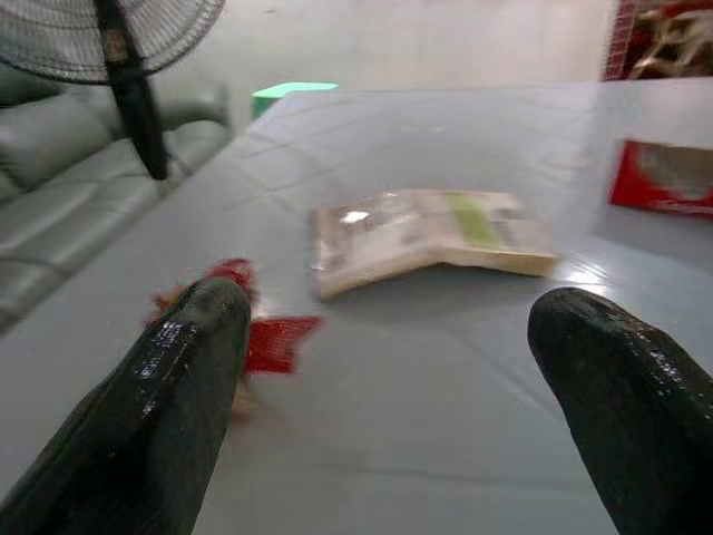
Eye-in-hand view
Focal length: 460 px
1. Straight-line distance, the spot at pixel x=126, y=76 to the spot at pixel x=475, y=389, in centimetres?
My estimate is 73 cm.
2. The spot at pixel x=319, y=456 — depth, in centimetres?
The depth is 18 cm.
3. What's the depth of the spot at pixel x=682, y=415 in this frame, in centimetres?
The spot at pixel x=682, y=415 sits about 6 cm away.
4. how far is it the spot at pixel x=100, y=276 to the spot at pixel x=596, y=446
(Unit: centimetres)
Roughly 33 cm.
5. How much is the distance from the spot at pixel x=329, y=453 to the spot at pixel x=682, y=415, in centimetres?
Somewhere around 15 cm.
6. the depth at the spot at pixel x=475, y=389, in centimetres?
Close to 21 cm.
